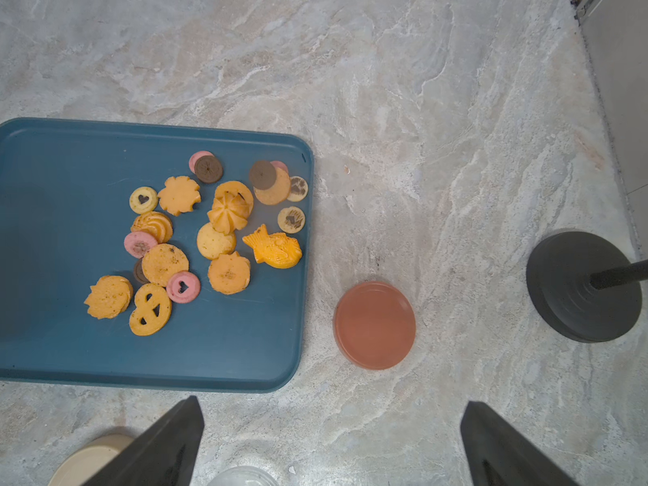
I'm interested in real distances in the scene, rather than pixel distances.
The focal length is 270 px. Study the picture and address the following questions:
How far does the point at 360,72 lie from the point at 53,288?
437 mm

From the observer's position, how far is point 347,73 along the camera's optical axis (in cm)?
38.4

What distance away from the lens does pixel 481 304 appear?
0.294m

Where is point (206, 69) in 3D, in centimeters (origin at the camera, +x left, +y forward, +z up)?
(15.8, 38.4, 21.8)

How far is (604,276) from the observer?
10.47 inches

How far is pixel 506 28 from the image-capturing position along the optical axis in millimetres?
412

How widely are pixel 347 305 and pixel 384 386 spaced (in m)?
0.086

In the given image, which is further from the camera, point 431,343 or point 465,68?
point 465,68

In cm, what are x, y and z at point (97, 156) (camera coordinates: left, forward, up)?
(27.3, 34.1, 9.7)

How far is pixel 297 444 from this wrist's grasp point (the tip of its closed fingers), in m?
0.207

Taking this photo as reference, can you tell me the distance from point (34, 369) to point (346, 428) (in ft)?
1.029

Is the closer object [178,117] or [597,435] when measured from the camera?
[597,435]

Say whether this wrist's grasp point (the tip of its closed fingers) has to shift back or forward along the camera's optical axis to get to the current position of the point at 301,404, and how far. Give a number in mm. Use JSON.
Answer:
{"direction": "forward", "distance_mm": 172}

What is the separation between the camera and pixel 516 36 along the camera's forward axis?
1.340ft

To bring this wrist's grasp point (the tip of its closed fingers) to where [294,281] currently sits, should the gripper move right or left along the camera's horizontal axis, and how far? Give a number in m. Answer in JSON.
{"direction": "left", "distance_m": 0.035}

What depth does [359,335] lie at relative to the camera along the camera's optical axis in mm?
266

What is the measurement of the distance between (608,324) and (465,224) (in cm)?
16.9

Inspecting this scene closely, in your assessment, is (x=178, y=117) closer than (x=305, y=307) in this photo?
No

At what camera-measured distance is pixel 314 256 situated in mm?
310

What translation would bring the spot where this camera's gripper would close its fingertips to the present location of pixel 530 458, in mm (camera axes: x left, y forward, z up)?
(-48, -29, 6)

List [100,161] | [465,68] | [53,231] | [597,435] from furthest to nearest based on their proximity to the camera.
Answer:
[465,68], [100,161], [53,231], [597,435]

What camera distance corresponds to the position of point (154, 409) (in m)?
0.264

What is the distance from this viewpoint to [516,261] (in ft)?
1.012

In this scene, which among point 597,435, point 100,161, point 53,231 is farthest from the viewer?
point 100,161

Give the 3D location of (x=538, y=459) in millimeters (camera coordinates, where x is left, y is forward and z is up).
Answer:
(-53, 63, -50)

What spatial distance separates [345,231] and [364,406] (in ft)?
0.569

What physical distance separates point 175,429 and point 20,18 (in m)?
0.607
